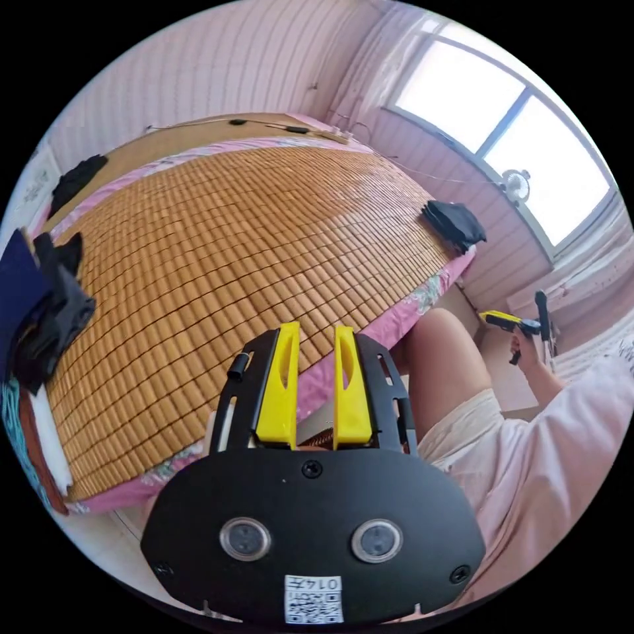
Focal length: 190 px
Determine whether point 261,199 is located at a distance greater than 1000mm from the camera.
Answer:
No
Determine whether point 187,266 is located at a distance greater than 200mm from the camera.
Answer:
Yes
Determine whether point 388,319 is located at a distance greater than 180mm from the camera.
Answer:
Yes
